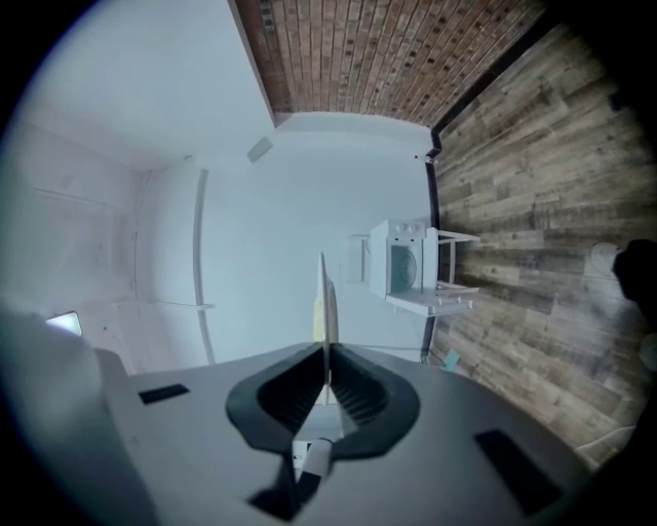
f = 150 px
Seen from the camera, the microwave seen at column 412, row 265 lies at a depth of 35.6 in.
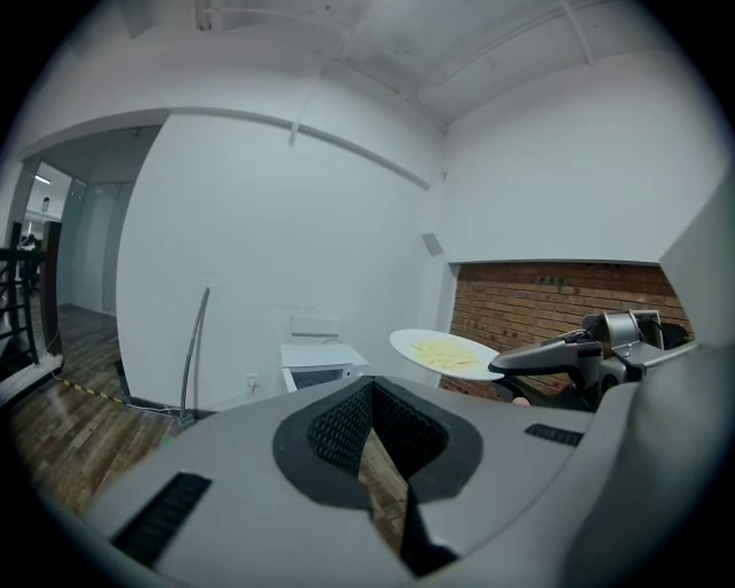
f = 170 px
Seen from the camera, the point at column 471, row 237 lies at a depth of 49.0 in.
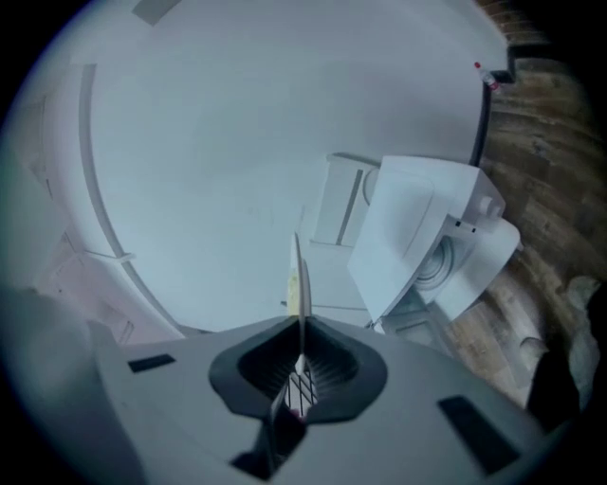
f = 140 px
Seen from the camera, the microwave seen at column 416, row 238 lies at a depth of 10.2 in.
